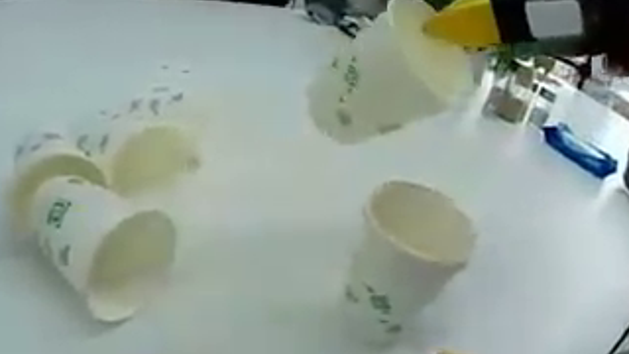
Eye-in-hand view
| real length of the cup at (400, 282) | 3.7 inches |
